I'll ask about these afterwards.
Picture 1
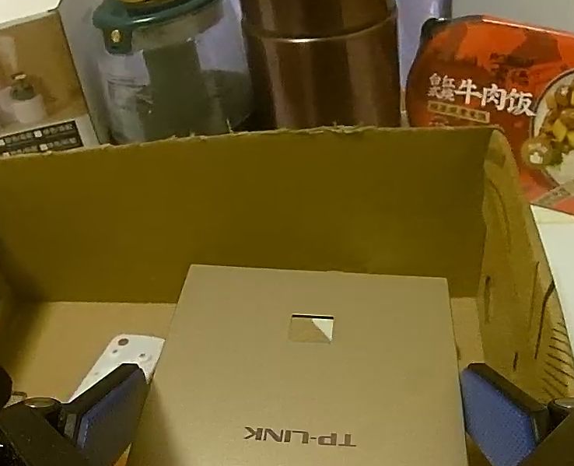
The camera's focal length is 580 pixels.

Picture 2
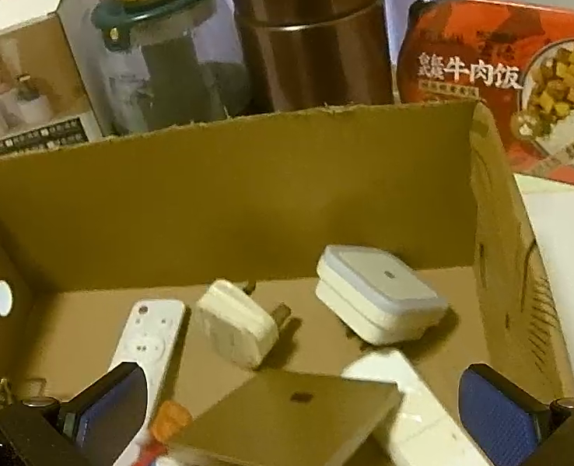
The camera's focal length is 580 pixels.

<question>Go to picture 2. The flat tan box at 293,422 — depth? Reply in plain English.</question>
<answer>About 26.5 centimetres from the camera.</answer>
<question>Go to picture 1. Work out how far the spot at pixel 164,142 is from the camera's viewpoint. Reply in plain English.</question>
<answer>29.4 centimetres from the camera.</answer>
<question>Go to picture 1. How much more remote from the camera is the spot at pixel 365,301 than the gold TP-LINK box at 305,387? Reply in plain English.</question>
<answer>It's 2.2 centimetres deeper.</answer>
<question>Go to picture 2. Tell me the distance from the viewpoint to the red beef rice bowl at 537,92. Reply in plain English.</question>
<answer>Somewhere near 38.2 centimetres.</answer>
